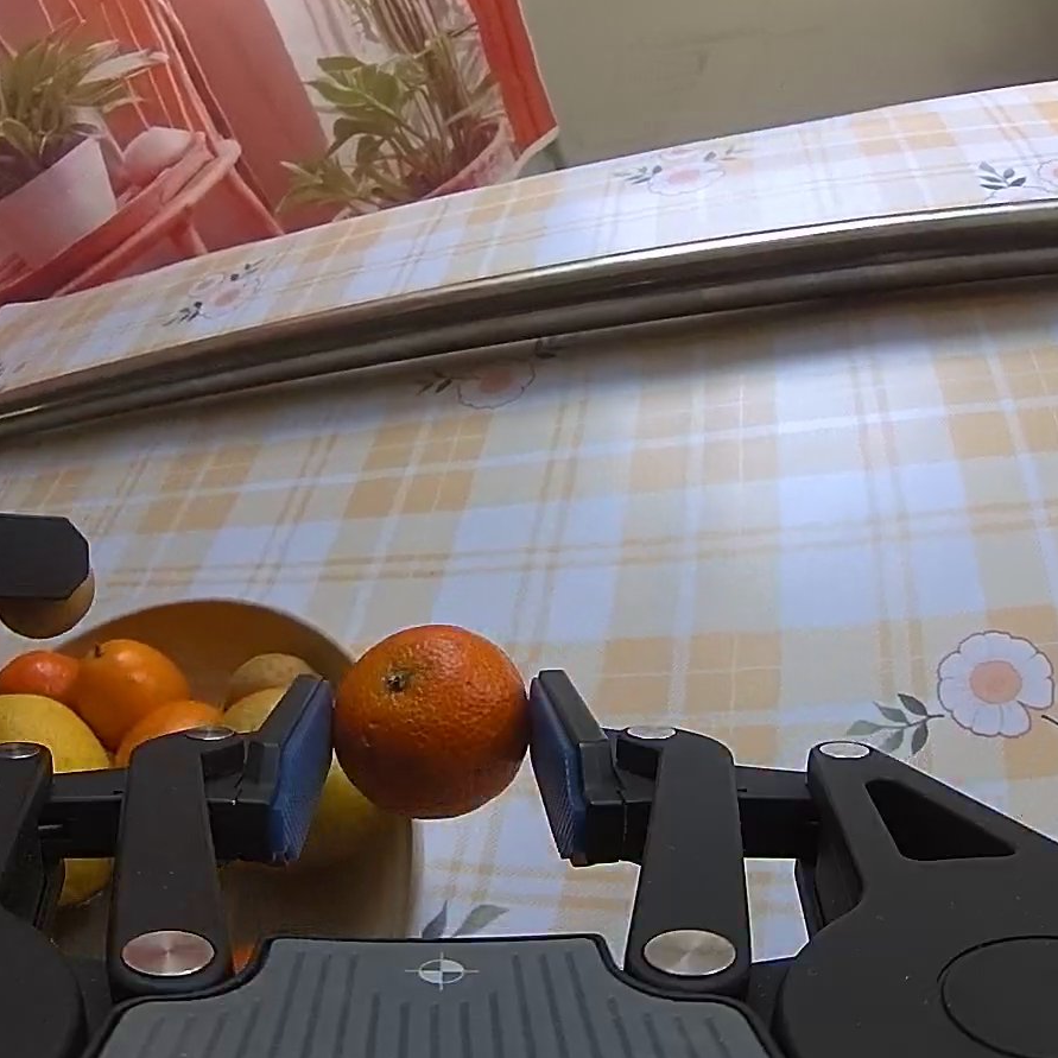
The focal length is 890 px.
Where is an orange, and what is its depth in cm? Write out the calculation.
Pixel: (428, 714)
Endpoints: (430, 626), (430, 817)
Size in the image = 817 - 626 = 191 px
Real size: about 2.9 cm
Distance = focal length * real size / size in the image = 890 * 2.9 / 191 = 13.5 cm
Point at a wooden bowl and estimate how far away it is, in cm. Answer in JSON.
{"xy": [362, 895], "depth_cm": 20.4}
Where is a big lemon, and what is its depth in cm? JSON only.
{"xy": [6, 720], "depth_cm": 22.2}
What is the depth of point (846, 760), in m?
0.085
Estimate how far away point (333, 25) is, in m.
0.961
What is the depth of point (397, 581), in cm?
29.1
